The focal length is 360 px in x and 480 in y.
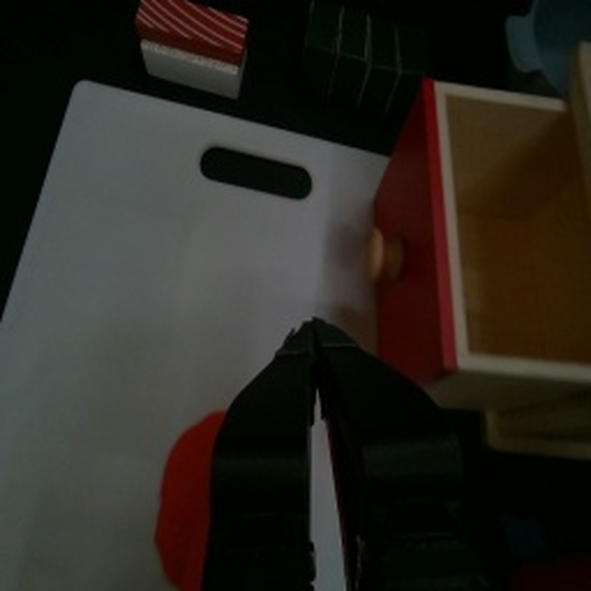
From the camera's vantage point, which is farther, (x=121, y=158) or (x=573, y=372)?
(x=121, y=158)

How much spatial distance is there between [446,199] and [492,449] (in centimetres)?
14.9

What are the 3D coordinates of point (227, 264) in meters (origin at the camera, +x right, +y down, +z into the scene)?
(-0.048, -0.017, 0.263)

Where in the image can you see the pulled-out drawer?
(409, 234)

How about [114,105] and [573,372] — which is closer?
[573,372]

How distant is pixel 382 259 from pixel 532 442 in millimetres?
148

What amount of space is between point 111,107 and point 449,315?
0.274m

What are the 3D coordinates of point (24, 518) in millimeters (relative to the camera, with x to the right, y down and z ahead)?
(-154, 95, 205)

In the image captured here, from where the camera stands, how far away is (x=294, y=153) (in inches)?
11.74

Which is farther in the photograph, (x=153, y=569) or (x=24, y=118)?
(x=24, y=118)

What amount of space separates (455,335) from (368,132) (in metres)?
0.192

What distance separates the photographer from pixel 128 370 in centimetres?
23.4

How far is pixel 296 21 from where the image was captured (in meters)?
0.346

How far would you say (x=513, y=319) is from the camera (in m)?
0.269

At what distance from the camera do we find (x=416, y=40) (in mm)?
305

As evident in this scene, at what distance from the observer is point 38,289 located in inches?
9.43

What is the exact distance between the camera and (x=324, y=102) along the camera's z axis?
0.322 m

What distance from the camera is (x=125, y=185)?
0.268 metres
